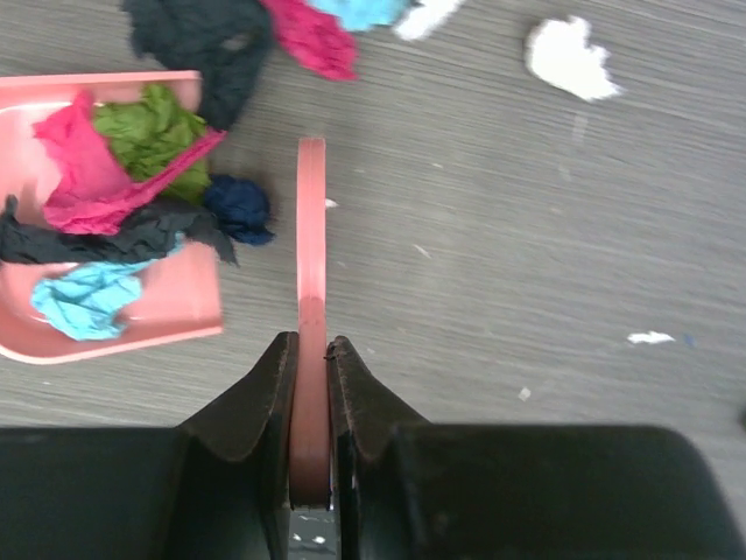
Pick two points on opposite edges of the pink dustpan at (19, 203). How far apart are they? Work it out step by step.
True size ≈ 14.1 cm
Edge pixels: (8, 78), (35, 362)
Size in the image = √((35 - 8)² + (362 - 78)²) = 285 px
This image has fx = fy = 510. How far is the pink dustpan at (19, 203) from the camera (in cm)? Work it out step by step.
Distance = focal length · true size / size in the image = 510 · 14.1 / 285 = 25.2 cm
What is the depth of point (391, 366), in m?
0.324
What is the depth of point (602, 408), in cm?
34.4
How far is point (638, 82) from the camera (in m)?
0.284
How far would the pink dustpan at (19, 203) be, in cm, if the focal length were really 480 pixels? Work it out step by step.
Distance = focal length · true size / size in the image = 480 · 14.1 / 285 = 23.7 cm
